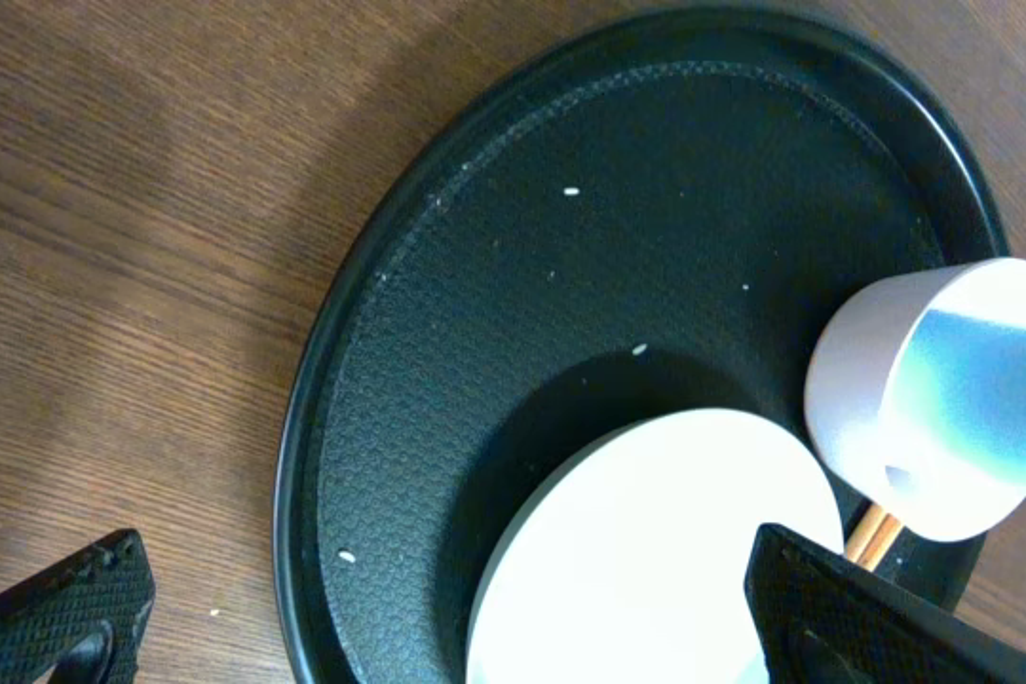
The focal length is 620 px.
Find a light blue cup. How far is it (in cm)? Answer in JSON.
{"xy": [960, 380], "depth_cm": 23.0}
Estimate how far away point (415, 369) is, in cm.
22.0
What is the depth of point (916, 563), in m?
0.329
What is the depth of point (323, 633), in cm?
22.1
